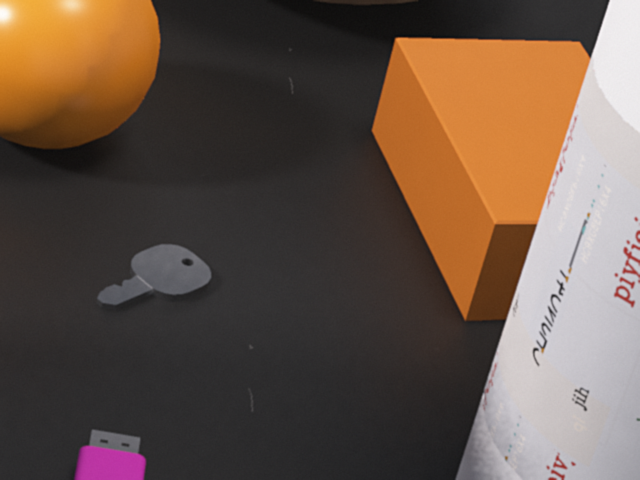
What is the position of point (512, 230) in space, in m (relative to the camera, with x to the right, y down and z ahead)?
(0.061, -0.003, 0.689)

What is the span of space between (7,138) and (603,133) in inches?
10.10

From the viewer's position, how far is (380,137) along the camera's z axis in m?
0.780

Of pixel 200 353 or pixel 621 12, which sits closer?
pixel 621 12

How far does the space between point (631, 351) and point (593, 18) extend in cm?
36.1

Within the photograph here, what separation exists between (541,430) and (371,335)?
0.123 meters

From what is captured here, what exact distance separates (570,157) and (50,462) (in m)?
0.176

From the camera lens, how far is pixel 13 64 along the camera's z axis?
0.697 metres

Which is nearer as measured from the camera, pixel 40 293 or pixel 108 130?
pixel 40 293

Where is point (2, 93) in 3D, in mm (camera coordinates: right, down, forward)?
(-103, -47, 702)

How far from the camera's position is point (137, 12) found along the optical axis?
0.713 metres

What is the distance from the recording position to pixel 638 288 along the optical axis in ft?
1.775

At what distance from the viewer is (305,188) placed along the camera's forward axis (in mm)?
752

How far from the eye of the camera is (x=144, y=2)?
0.720 meters

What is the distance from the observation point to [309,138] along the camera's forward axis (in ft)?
2.549

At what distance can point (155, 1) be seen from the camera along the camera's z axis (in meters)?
0.831

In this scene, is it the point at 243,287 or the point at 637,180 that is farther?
the point at 243,287
